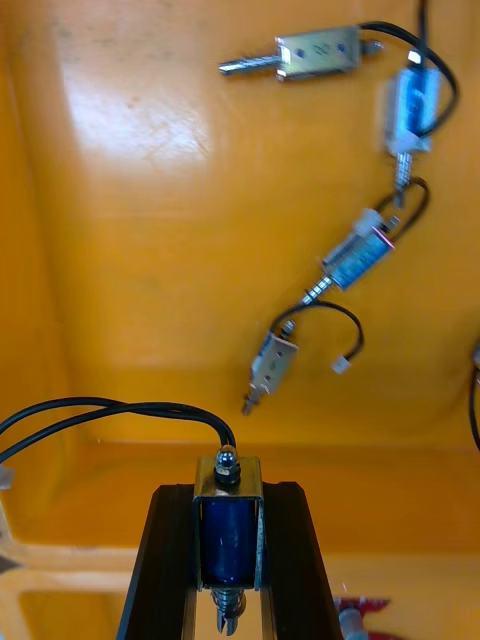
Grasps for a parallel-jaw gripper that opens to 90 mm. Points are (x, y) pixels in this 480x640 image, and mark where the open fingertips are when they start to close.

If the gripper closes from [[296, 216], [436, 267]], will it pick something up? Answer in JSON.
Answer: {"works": true}

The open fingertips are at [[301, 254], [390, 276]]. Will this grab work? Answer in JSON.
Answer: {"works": true}

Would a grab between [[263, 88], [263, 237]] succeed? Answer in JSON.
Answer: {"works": false, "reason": "finger_hits_object"}

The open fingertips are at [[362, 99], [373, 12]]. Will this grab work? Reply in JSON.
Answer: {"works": false, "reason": "blocked"}

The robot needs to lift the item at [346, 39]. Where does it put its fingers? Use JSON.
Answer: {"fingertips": [[284, 8], [285, 112]]}

